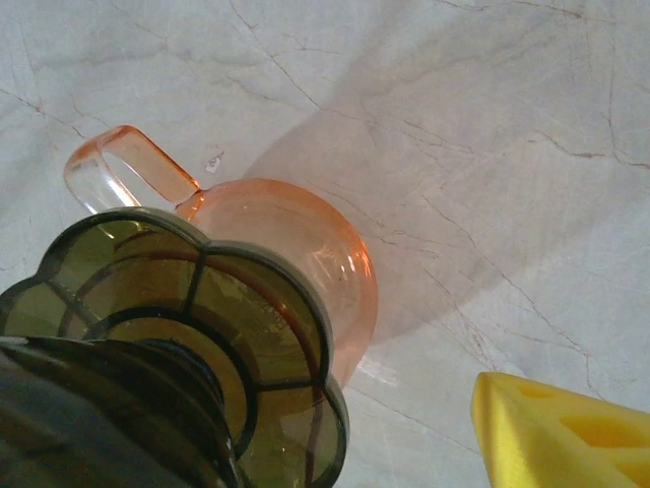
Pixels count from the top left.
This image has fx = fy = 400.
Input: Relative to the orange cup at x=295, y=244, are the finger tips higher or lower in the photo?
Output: Lower
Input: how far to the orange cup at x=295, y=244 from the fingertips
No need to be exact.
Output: Approximately 10cm
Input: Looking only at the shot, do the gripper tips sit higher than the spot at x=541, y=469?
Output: Yes
